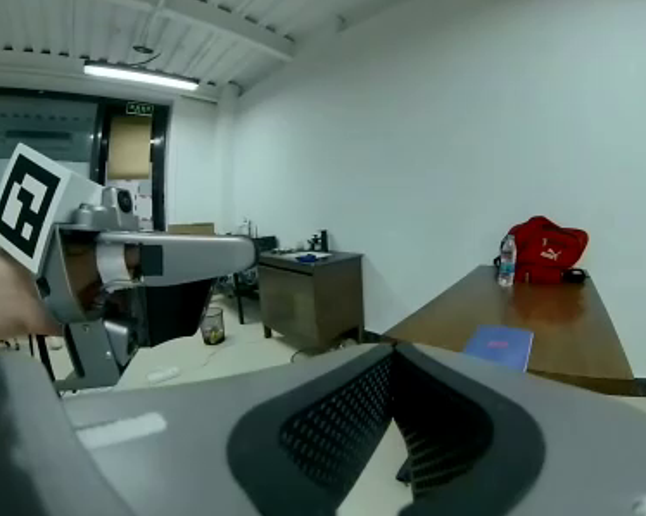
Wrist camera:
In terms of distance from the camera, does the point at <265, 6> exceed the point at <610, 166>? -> Yes.
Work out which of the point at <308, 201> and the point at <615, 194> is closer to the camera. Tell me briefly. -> the point at <615, 194>
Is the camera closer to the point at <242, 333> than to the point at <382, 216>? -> No.
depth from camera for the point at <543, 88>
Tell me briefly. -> 85 centimeters, roughly.
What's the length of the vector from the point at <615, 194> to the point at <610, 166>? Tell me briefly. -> Somewhere around 14 centimeters.
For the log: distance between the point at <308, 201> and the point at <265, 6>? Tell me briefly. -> 183 centimeters or so.
